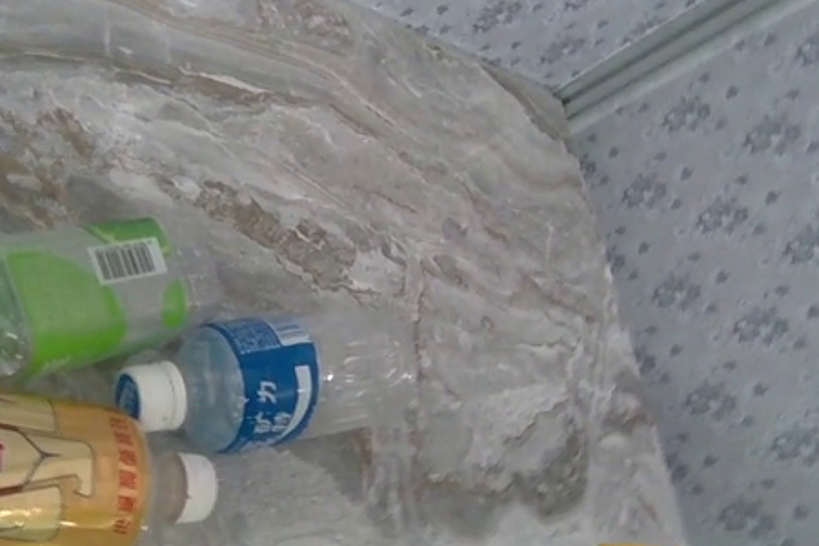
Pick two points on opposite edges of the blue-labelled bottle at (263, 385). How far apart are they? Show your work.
Real size: about 6.2 cm
Edges: (256, 316), (270, 445)
Size in pixels = sqrt((270 - 256)^2 + (445 - 316)^2) = 130 px
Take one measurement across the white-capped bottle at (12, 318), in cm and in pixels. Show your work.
Real size: about 5.6 cm
Edges: (2, 236), (21, 379)
Size in pixels = sqrt((21 - 2)^2 + (379 - 236)^2) = 144 px
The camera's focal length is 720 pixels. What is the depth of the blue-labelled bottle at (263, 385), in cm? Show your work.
Distance = focal length * real size / size in pixels = 720 * 6.2 / 130 = 34.3 cm
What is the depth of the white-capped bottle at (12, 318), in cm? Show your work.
Distance = focal length * real size / size in pixels = 720 * 5.6 / 144 = 28.0 cm
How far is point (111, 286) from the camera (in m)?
0.30
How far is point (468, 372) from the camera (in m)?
0.53
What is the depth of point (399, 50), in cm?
60.2
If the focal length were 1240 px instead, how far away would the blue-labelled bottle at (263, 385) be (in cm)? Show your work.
Distance = focal length * real size / size in pixels = 1240 * 6.2 / 130 = 59.1 cm
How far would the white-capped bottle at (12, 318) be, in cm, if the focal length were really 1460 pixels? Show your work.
Distance = focal length * real size / size in pixels = 1460 * 5.6 / 144 = 56.8 cm
